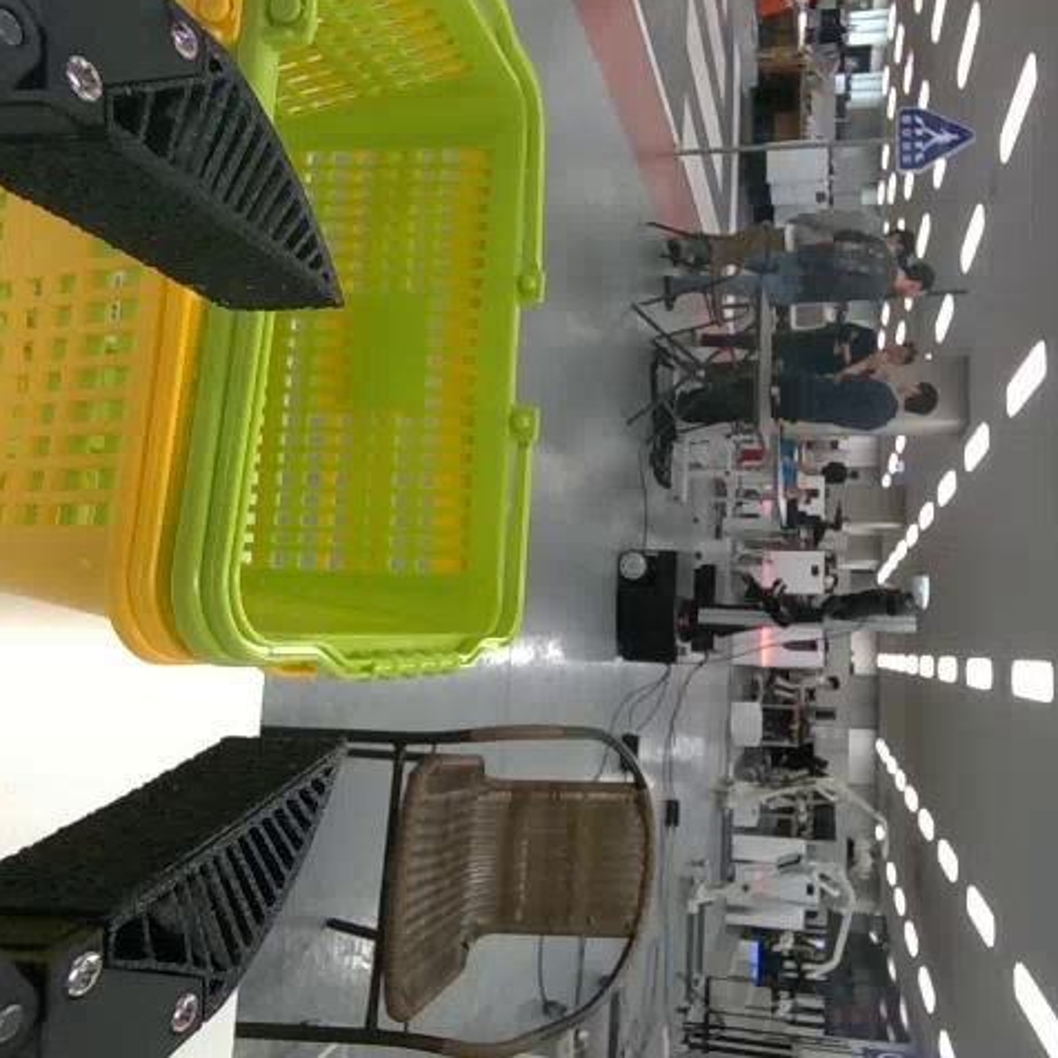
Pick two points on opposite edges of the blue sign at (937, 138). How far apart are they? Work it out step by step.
True size ≈ 50.0 cm
Edge pixels: (896, 138), (972, 138)
Size in the image = 972 - 896 = 76 px
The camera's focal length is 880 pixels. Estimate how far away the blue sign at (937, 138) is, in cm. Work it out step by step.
Distance from the camera = focal length * true size / size in the image = 880 * 50.0 / 76 = 578.9 cm
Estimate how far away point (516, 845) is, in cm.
182.7
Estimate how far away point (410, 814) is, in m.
1.493
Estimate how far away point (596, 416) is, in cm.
426.9
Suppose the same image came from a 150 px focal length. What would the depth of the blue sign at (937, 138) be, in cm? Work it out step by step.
Distance from the camera = focal length * true size / size in the image = 150 * 50.0 / 76 = 98.7 cm
